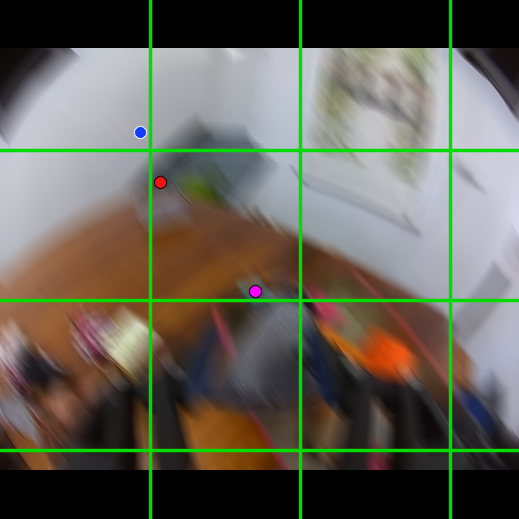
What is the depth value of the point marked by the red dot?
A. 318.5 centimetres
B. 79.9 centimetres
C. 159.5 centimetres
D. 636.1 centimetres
C
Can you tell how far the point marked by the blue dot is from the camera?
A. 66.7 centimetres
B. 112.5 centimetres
B
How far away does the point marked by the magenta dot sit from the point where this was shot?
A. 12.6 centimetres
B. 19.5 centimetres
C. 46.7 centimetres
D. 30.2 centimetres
B
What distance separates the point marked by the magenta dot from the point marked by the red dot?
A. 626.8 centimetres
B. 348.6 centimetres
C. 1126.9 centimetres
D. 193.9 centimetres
D
